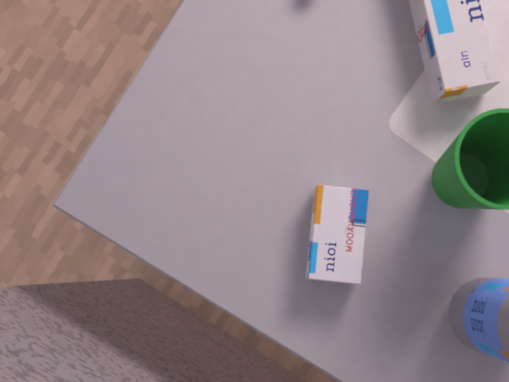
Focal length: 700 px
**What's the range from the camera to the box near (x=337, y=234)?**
Approximately 0.544 m

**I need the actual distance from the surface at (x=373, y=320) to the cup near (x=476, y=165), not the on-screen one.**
Approximately 0.154 m

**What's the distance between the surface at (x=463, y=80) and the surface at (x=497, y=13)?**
Approximately 0.091 m

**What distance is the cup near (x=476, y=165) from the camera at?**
Approximately 0.578 m

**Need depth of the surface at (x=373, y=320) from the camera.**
Approximately 0.568 m

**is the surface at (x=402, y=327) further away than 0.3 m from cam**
Yes

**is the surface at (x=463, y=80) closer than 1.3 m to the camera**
Yes

